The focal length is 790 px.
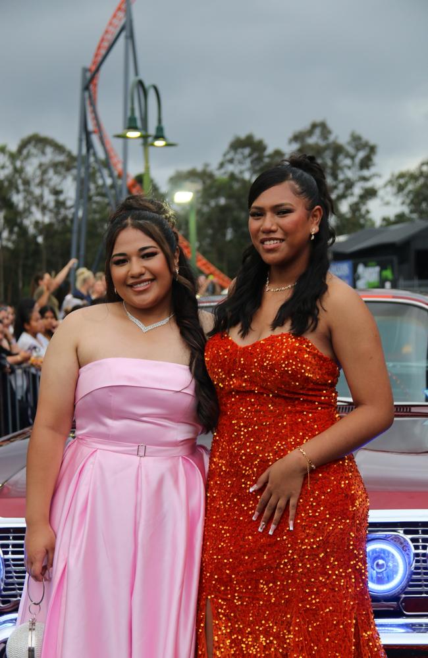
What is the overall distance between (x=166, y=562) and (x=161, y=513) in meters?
0.14

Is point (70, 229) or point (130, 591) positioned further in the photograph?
point (70, 229)

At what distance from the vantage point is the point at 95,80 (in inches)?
1452

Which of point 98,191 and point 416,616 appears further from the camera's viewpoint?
point 98,191

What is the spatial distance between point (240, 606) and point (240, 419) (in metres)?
0.53

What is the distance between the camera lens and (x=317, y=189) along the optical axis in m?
2.43

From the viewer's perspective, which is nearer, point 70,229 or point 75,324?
point 75,324

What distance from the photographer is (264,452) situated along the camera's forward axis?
89.1 inches

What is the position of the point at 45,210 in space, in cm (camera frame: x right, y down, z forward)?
(-1296, -912, 6038)

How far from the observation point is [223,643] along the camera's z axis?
226 centimetres

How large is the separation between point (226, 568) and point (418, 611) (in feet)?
2.30

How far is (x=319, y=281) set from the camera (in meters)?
2.35

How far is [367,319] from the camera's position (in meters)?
2.27

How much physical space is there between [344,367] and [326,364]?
5 centimetres

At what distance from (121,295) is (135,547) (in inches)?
31.5

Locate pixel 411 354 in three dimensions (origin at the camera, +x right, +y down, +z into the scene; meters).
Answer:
(0.98, 0.13, 3.90)

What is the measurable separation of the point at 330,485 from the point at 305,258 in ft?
2.28

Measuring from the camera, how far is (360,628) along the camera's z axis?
2.21 m

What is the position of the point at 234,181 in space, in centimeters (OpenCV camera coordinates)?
(164, -1202, 6425)

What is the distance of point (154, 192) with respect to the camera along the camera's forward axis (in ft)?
9.71

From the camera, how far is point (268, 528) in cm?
225
